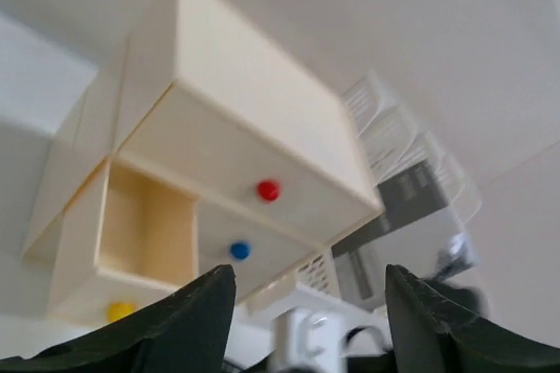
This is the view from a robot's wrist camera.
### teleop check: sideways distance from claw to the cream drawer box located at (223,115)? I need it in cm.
Left by 6.1 cm.

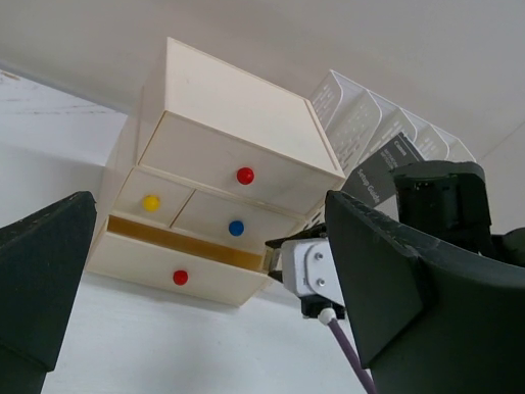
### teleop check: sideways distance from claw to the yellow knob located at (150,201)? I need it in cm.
Left by 7.4 cm.

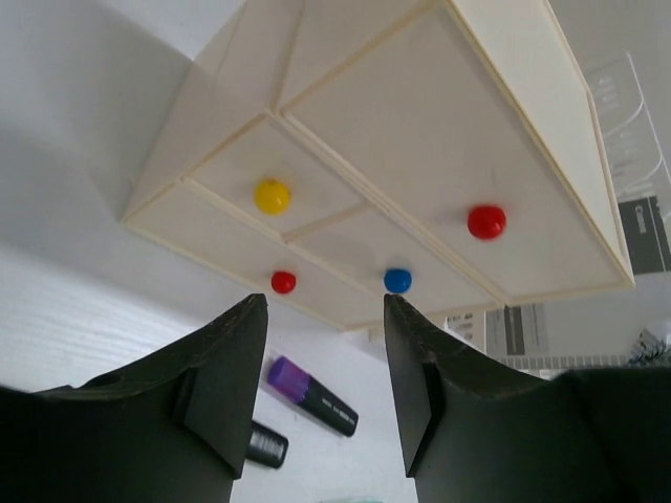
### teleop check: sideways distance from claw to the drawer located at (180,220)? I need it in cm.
Left by 9.2 cm.

